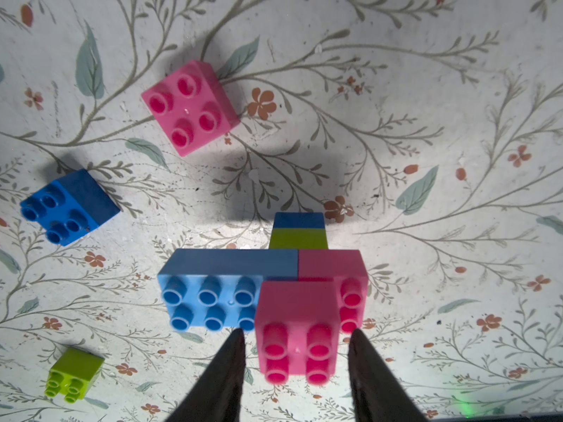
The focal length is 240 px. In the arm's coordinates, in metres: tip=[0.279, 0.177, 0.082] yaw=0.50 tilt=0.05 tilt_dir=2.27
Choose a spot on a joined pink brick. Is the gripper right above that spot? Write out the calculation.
Joined pink brick: pixel (334, 266)
Going straight down, the gripper lands at: (301, 341)
Offset right in the picture: about 0.015 m
Offset up in the picture: about 0.017 m
Picture right, in the arm's axes = (cos(yaw), sin(yaw)) = (cos(0.50), sin(0.50)) = (0.878, 0.479)
Picture up, in the arm's axes = (-sin(yaw), cos(yaw)) = (-0.479, 0.878)
Move = offset right * picture right + offset up * picture up = 0.015 * (0.878, 0.479) + 0.017 * (-0.479, 0.878) = (0.005, 0.022) m
New position = tip + move = (0.279, 0.177) + (0.005, 0.022) = (0.284, 0.199) m
Distance to move = sqrt(0.005^2 + 0.022^2) = 0.023 m
Lined up (within 0.02 m)? 0.023 >= 0.02, so no
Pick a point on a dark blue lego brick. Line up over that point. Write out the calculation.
Dark blue lego brick: pixel (71, 205)
Going straight down, the gripper lands at: (301, 341)
Offset right in the picture: about -0.133 m
Offset up in the picture: about 0.030 m
Picture right, in the arm's axes = (cos(yaw), sin(yaw)) = (cos(0.50), sin(0.50)) = (0.878, 0.479)
Picture up, in the arm's axes = (-sin(yaw), cos(yaw)) = (-0.479, 0.878)
Move = offset right * picture right + offset up * picture up = -0.133 * (0.878, 0.479) + 0.030 * (-0.479, 0.878) = (-0.131, -0.037) m
New position = tip + move = (0.279, 0.177) + (-0.131, -0.037) = (0.148, 0.140) m
Distance to move = sqrt((-0.131)^2 + (-0.037)^2) = 0.136 m
Lined up already (within 0.02 m)? 0.136 >= 0.02, so no
